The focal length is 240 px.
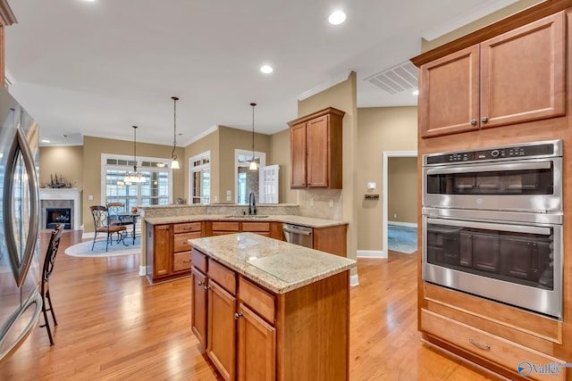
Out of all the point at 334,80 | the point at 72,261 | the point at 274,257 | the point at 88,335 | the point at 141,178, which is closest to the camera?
the point at 274,257

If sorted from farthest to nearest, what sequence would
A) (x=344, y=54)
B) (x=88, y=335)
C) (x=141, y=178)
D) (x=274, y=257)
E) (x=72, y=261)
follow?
(x=141, y=178)
(x=72, y=261)
(x=344, y=54)
(x=88, y=335)
(x=274, y=257)

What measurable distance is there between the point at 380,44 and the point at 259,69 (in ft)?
5.15

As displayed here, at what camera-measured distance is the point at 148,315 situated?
2.63 metres

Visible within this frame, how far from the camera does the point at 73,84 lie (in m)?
3.80

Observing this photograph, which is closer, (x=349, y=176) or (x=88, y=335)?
(x=88, y=335)

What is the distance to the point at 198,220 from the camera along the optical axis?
3861mm

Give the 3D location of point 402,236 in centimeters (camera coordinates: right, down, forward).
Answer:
(328, 131, 675)

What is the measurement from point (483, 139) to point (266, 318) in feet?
6.24

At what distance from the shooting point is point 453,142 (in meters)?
1.88

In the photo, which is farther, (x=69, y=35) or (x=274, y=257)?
(x=69, y=35)

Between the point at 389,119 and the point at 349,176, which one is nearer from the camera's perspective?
the point at 349,176

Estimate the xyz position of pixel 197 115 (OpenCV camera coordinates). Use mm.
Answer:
(-1993, -1682, 5383)

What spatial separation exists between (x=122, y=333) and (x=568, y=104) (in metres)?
3.82

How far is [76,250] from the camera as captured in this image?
543cm

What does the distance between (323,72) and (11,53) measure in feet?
12.8

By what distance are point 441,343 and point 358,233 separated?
290cm

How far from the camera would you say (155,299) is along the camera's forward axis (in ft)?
9.91

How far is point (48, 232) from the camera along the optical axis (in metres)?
7.69

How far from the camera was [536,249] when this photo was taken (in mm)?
1509

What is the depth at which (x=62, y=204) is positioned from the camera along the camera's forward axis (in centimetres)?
805

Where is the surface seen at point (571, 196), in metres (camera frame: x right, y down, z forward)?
(1.67, 0.04, 1.40)

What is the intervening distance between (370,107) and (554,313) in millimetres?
4180
